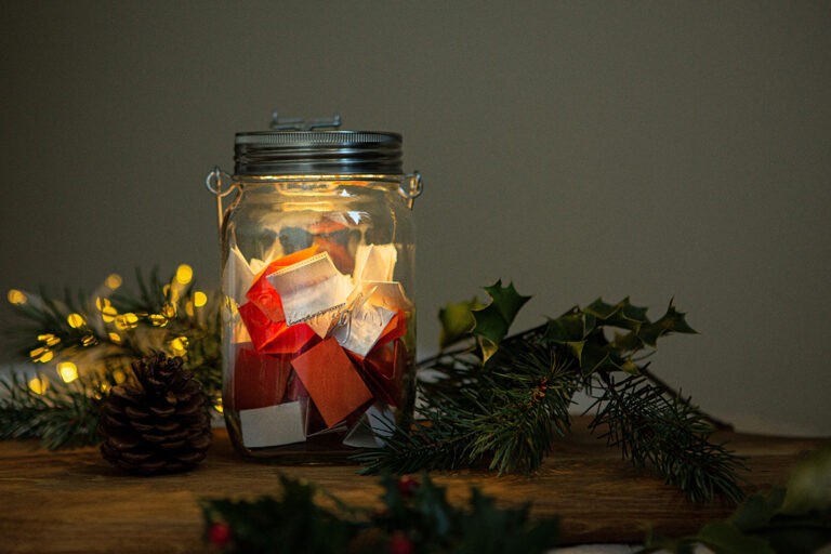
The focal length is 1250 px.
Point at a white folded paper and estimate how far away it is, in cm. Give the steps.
Location: (311, 289)
Edge pixels: (280, 297), (351, 279)
Size in the image = sqrt((351 - 280)^2 + (297 - 279)^2) = 73 px
True size: about 3.9 cm
Distance = focal length * true size / size in the image = 1250 * 3.9 / 73 = 66.8 cm
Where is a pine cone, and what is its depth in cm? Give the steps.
Location: (156, 419)
Edge pixels: (133, 471), (181, 358)
Size in the image = sqrt((181 - 133)^2 + (471 - 358)^2) = 123 px
True size: about 6.5 cm
Distance = focal length * true size / size in the image = 1250 * 6.5 / 123 = 66.1 cm
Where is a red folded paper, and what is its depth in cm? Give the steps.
Location: (331, 381)
Edge pixels: (312, 347), (350, 413)
Size in the image = sqrt((350 - 312)^2 + (413 - 347)^2) = 76 px
True size: about 4.1 cm
Distance = focal length * true size / size in the image = 1250 * 4.1 / 76 = 67.4 cm
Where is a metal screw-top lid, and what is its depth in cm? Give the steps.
Location: (316, 149)
Edge pixels: (234, 149), (400, 152)
Size in the image = sqrt((400 - 234)^2 + (152 - 149)^2) = 166 px
True size: about 9.2 cm
Distance = focal length * true size / size in the image = 1250 * 9.2 / 166 = 69.3 cm
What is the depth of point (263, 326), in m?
0.678
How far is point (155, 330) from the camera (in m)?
0.792
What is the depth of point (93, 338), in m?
0.780
